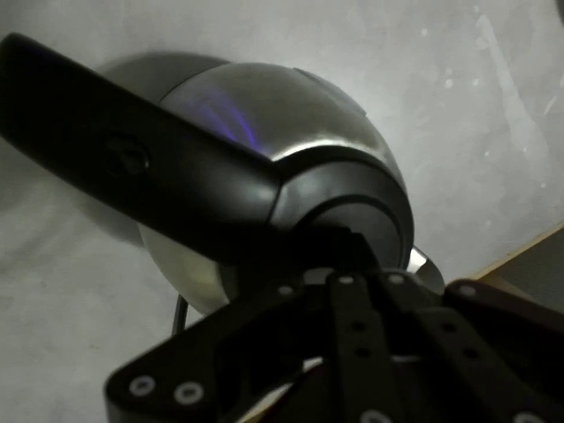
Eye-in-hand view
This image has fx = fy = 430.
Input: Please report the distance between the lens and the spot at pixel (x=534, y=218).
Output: roughly 48.1 cm
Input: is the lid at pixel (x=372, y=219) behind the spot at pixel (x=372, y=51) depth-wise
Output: no
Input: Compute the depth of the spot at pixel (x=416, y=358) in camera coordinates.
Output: roughly 9.8 cm
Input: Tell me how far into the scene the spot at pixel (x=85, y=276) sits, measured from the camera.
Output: roughly 37.3 cm
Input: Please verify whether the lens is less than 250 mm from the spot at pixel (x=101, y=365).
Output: no
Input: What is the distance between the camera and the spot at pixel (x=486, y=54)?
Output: roughly 41.2 cm
